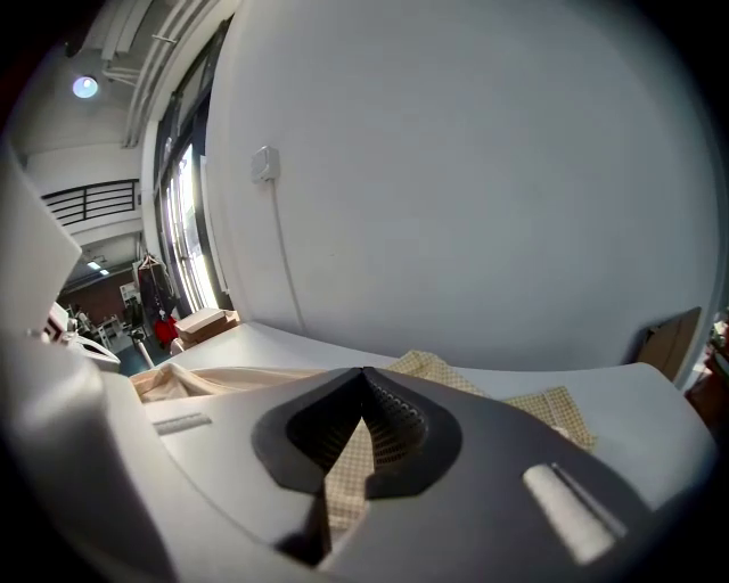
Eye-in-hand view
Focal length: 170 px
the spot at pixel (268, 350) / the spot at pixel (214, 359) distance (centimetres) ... 17.5
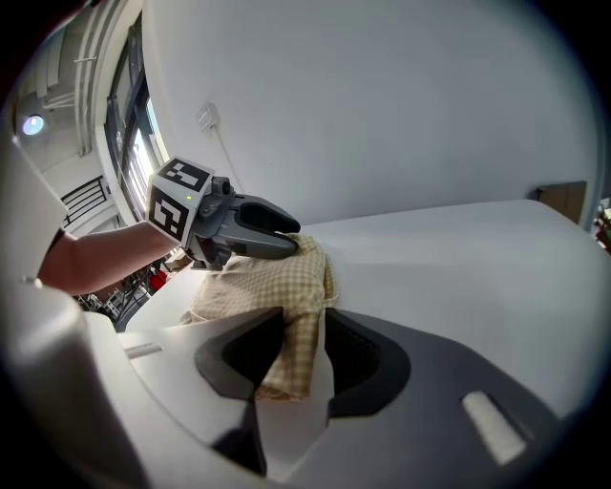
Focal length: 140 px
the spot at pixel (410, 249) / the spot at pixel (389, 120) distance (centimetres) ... 32.7
